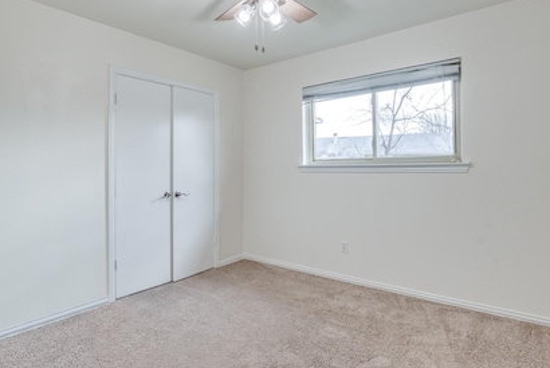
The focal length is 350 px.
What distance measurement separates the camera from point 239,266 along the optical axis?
4.15 metres

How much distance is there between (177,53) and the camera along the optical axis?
350cm

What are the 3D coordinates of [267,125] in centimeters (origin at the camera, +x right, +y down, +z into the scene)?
(-11, -71, 417)

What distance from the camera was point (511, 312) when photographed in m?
2.89

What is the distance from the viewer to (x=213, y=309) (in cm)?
293

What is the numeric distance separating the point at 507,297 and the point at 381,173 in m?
1.33

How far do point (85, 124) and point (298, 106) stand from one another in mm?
2205

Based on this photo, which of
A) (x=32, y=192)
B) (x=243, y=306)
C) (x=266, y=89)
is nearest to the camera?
(x=32, y=192)

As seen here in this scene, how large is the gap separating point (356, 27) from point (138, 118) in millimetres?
2152

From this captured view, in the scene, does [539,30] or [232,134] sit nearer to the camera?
[539,30]

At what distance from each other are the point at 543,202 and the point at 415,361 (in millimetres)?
1518

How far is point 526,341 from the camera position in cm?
253

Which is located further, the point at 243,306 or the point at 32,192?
the point at 243,306

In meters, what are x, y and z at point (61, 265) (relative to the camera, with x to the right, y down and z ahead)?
(-1.70, 0.63, 2.65)

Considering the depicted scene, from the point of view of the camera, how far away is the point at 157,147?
338cm

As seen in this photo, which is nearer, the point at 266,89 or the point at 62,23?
the point at 62,23

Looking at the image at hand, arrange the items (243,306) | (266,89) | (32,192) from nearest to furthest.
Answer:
1. (32,192)
2. (243,306)
3. (266,89)

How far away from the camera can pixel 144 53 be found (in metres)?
3.18

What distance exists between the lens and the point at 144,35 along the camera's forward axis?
10.2 feet

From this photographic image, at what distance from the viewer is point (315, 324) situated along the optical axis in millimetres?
2726

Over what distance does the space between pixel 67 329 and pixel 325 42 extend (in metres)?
3.32

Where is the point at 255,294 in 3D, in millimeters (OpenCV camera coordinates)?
(-202, 1004, 3280)

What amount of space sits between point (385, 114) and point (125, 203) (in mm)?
2609
